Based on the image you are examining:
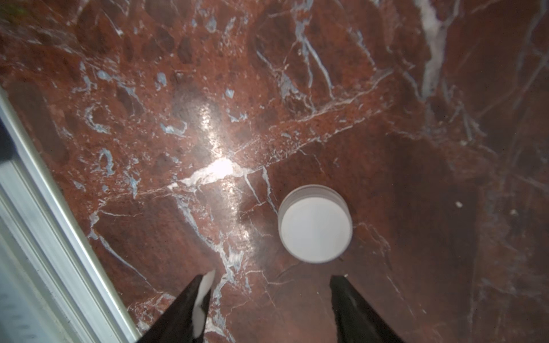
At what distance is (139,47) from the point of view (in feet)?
0.333

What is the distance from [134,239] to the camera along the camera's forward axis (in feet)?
0.451

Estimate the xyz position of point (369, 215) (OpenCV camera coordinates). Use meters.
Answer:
(0.057, 0.023, 0.110)

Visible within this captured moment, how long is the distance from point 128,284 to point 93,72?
142 millimetres

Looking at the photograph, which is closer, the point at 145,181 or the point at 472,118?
the point at 472,118

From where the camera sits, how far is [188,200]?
0.123 meters

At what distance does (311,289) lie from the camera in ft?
0.422

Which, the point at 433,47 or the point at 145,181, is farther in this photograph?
the point at 145,181

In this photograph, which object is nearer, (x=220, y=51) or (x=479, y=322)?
(x=220, y=51)

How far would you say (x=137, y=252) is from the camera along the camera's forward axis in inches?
5.54

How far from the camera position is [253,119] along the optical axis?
0.103 m

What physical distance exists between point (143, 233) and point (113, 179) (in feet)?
0.129

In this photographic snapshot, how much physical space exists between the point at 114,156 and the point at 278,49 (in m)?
0.115

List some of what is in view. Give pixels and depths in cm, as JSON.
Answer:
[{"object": "plain cap", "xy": [316, 224], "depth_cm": 10.5}]

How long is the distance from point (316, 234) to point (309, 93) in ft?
0.230

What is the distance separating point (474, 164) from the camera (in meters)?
0.095

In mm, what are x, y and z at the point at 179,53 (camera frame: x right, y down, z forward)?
(-46, -57, 99)

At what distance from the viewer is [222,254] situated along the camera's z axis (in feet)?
0.429
